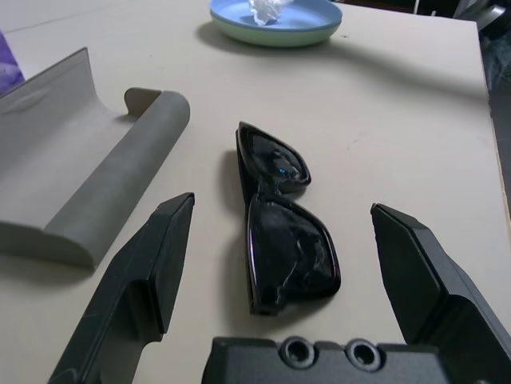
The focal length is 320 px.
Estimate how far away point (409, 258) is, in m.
0.096
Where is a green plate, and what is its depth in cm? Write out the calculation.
Position in the image: (276, 36)
Opposite edges: (215, 23), (340, 23)
Span in the image = 340 - 215 = 125 px
True span ≈ 17.2 cm
Depth = focal length * true span / span in the image = 320 * 17.2 / 125 = 44.0 cm
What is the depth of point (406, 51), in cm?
42.6
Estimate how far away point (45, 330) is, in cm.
14.6
